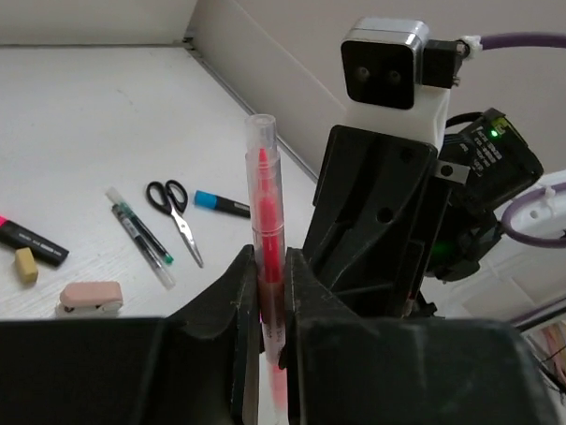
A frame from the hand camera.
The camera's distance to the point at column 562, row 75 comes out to 59 centimeters.
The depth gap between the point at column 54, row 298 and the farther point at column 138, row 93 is 29 centimeters.
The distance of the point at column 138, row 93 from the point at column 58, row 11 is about 18 centimeters.
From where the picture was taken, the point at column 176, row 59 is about 84 centimeters away.
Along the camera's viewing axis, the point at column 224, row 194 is 65 centimeters out.
